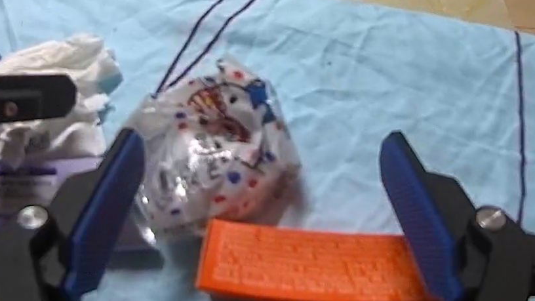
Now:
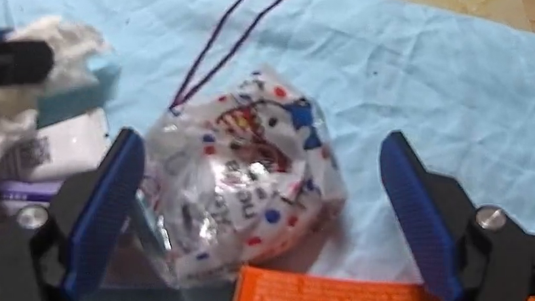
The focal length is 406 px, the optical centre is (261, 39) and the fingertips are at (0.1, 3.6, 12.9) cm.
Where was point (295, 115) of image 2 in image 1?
[253, 94]
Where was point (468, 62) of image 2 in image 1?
[415, 50]
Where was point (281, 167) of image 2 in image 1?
[242, 138]
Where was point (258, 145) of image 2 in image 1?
[223, 120]
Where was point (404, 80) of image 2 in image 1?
[355, 69]
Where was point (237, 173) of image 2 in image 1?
[204, 143]
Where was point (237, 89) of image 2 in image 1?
[204, 74]
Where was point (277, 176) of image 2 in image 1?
[238, 145]
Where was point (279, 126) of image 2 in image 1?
[239, 103]
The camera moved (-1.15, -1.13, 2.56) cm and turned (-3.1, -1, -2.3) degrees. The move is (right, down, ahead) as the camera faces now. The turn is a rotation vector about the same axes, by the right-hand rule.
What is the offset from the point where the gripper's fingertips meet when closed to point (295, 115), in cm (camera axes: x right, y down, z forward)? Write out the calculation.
Same point in image 1: (253, 94)
Lens distortion: small
Corrected for the turn = (253, 94) rotated by (3.1, 1, 2.3) degrees = (258, 72)
Shift in y = 72 - 115 = -43 px
Pixels from centre = 72 - 39 = 33 px
Depth = (focal length * move down - pixels from centre * move ahead) / shift = (406 * (-1.13) - 33 * 2.56) / (-43) = (-458.78 - 84.48) / (-43) = -543.26 / (-43) = 12.6 cm
Right of the camera = (x - centre x) * depth / focal length = (295 - 261) * 12.6 / 406 = 1.1 cm
Down from the camera = (y - centre y) * depth / focal length = (115 - 39) * 12.6 / 406 = 2.4 cm
Offset = (right, down, depth) - fingertips = (1.1, 2.4, 12.6) - (0.1, 3.6, 12.9) = (1.0, -1.2, -0.3) cm
Is that point where the fingertips would close? maybe
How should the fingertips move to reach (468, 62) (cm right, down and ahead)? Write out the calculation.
Same point in image 1: (415, 50)
Lens distortion: too large to triangulate
Depth by eye ~ 15.7 cm
Right of the camera ~ 8.8 cm
Down from the camera ~ 1.0 cm
Offset = (right, down, depth) - fingertips = (8.8, 1.0, 15.7) - (0.1, 3.6, 12.9) = (8.7, -2.6, 2.8) cm
Is that point where the fingertips would close? no
